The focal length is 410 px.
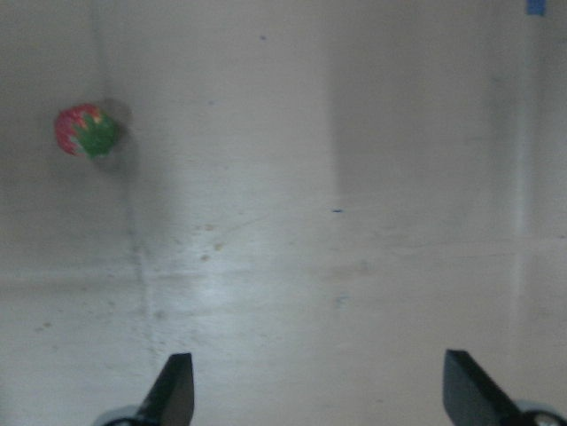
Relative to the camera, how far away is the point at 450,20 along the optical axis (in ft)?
0.739

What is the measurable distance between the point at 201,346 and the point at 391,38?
22.9 cm

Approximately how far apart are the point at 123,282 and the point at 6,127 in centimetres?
12.0

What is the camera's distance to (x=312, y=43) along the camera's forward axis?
0.760ft

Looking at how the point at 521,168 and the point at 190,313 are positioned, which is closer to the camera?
the point at 521,168

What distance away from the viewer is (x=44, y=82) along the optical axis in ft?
0.802

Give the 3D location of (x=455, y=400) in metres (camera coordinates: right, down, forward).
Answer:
(0.056, 0.061, 0.135)

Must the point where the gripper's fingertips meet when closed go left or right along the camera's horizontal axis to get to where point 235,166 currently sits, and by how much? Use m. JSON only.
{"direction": "left", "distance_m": 0.042}

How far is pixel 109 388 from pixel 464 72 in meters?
0.313

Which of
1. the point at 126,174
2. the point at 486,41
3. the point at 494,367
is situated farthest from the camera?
the point at 494,367

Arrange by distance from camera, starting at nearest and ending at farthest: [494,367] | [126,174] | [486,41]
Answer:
1. [486,41]
2. [126,174]
3. [494,367]

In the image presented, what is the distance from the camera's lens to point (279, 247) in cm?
26.3

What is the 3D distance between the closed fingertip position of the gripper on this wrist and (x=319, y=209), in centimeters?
11.3

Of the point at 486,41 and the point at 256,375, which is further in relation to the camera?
the point at 256,375

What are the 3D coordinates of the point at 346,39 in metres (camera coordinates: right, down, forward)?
(0.035, -0.098, 0.230)

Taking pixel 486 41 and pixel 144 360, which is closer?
pixel 486 41

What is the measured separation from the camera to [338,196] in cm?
25.3

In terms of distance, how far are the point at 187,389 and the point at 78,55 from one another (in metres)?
0.202

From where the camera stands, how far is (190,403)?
143mm

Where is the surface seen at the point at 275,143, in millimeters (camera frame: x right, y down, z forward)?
(-6, -43, 247)

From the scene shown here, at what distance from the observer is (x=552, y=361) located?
27.3cm

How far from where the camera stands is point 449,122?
0.782 feet

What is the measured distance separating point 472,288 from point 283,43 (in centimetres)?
19.1

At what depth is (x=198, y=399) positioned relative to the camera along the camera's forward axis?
29.4 centimetres

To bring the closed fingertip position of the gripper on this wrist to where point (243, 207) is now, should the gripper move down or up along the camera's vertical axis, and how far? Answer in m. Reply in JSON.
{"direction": "up", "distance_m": 0.062}

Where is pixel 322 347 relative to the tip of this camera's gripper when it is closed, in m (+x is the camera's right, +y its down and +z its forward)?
(0.013, 0.032, 0.119)

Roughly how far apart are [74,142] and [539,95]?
0.900 feet
